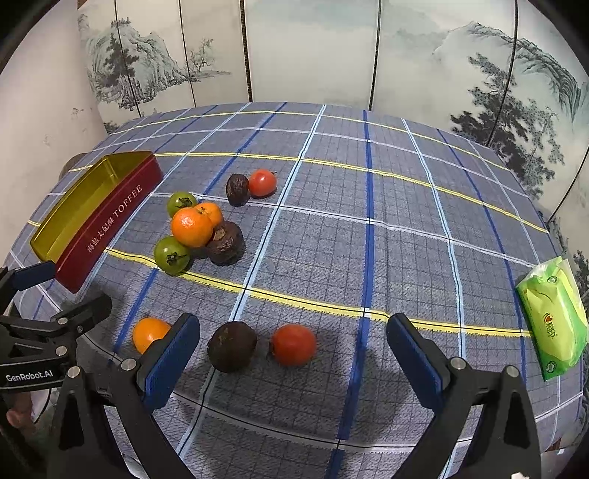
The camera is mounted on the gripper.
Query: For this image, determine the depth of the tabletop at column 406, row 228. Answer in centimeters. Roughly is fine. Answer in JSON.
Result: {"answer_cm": 24}
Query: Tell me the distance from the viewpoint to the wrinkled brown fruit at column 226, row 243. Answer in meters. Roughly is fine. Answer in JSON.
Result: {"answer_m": 0.19}
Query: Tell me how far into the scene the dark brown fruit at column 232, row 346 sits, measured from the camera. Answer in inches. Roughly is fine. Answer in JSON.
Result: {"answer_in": 5}
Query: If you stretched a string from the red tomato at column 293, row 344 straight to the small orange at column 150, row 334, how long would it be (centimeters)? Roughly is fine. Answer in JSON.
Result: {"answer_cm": 11}
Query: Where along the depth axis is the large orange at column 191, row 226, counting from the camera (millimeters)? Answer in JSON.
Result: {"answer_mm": 179}
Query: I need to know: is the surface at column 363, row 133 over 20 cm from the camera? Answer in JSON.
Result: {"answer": true}
